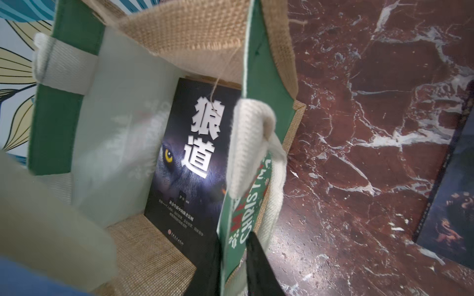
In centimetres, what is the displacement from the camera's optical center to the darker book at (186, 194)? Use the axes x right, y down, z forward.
(-6.2, 6.2, 22.6)
